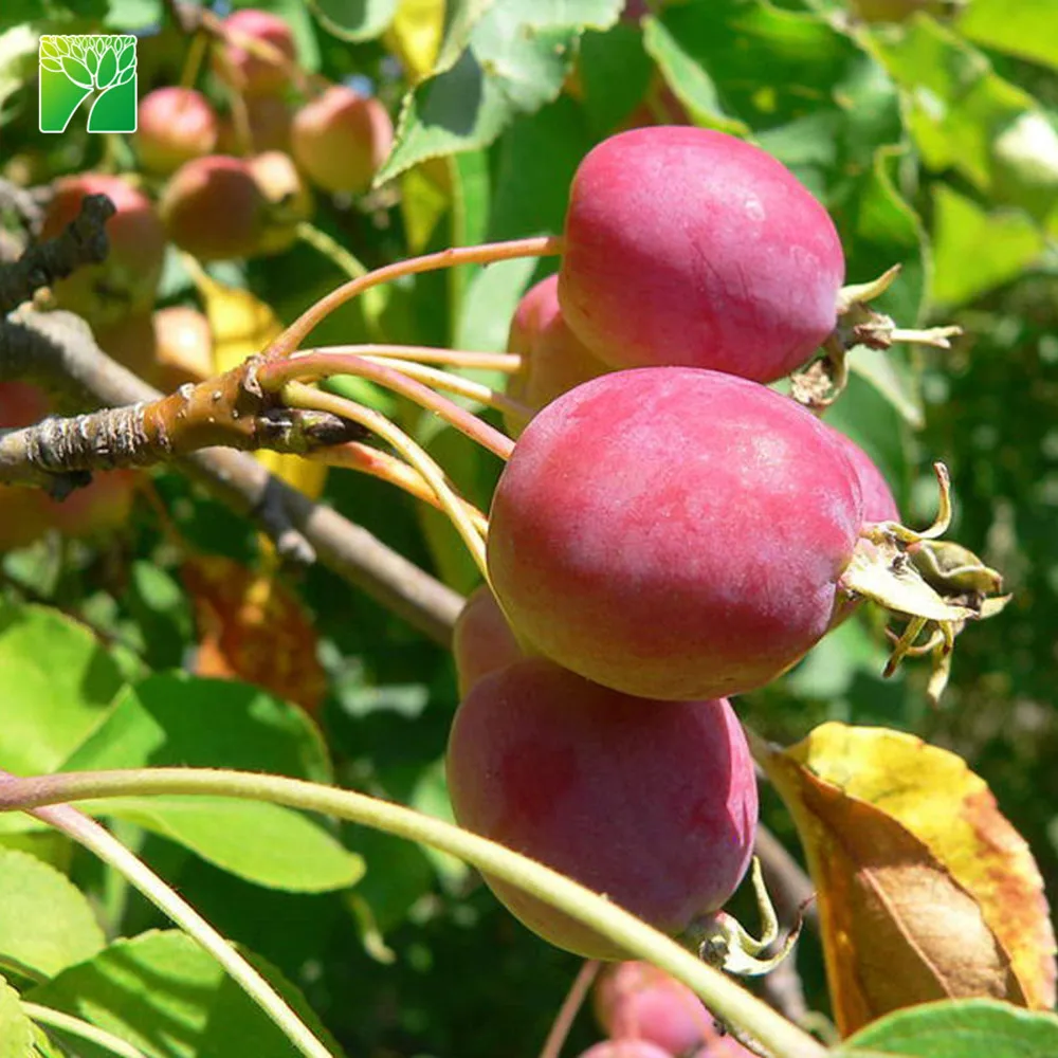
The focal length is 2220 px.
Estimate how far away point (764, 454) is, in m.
0.137
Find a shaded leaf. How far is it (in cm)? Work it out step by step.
Location: (908, 880)
Opposite edges: (808, 736), (1020, 1003)
Span in pixels = √((1020 - 808)² + (1003 - 736)²) = 341 px
Physical span ≈ 2.6 cm
Depth = focal length × physical span / span in pixels = 2220 × 2.6 / 341 = 16.9 cm
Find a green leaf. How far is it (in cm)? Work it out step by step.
Location: (222, 744)
Opposite edges: (119, 699), (358, 879)
Span in pixels = √((358 - 119)² + (879 - 699)²) = 299 px
Physical span ≈ 2.7 cm
Depth = focal length × physical span / span in pixels = 2220 × 2.7 / 299 = 20.0 cm
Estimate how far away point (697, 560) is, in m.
0.134
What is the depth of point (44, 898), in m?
0.171
